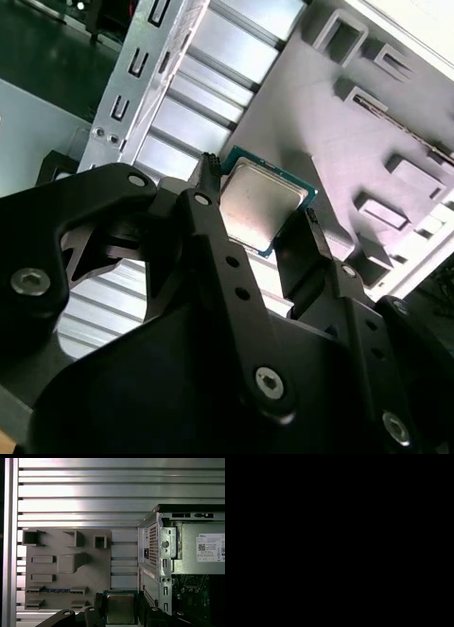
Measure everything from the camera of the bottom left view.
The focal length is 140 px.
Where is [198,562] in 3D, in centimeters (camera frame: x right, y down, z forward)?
(12.9, 2.8, 20.6)

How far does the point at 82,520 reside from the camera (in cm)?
36.7

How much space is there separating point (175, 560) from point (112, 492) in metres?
0.246

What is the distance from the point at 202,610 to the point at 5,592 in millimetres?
508

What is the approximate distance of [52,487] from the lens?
36.9cm

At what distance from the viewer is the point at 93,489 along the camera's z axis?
369 mm

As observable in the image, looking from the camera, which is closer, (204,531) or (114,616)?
(114,616)

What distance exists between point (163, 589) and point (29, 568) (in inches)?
12.93

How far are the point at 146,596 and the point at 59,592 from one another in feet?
0.684

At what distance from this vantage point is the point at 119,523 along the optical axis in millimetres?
366

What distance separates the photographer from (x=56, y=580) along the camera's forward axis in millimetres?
355

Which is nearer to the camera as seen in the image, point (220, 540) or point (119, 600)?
point (119, 600)

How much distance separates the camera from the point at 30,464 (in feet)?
1.215

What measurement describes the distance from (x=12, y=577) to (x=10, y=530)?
4.93 inches

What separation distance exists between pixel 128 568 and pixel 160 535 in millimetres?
188

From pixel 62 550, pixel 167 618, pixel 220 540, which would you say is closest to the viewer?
pixel 167 618

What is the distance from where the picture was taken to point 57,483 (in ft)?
1.211

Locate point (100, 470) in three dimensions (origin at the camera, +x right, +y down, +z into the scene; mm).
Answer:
(-33, -197, 370)

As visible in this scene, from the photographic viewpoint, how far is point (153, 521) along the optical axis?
25.8 centimetres

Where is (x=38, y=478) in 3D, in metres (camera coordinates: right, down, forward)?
(-0.200, -0.176, 0.370)

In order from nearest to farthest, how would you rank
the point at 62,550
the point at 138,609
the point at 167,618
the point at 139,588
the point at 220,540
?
the point at 167,618
the point at 138,609
the point at 220,540
the point at 139,588
the point at 62,550

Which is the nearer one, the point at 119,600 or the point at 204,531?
the point at 119,600

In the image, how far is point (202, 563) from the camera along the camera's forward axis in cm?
20.6
